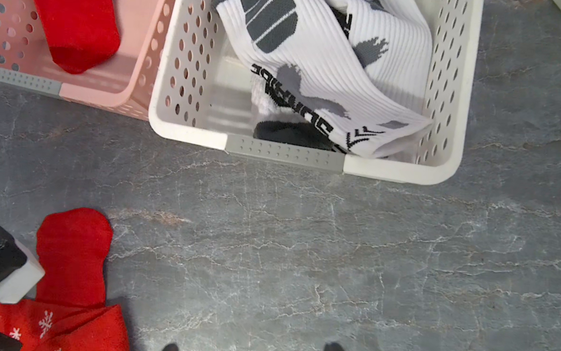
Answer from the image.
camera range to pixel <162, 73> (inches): 9
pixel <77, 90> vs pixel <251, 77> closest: pixel <77, 90>
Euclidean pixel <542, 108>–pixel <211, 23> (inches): 11
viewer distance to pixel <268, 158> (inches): 8
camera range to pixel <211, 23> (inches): 12
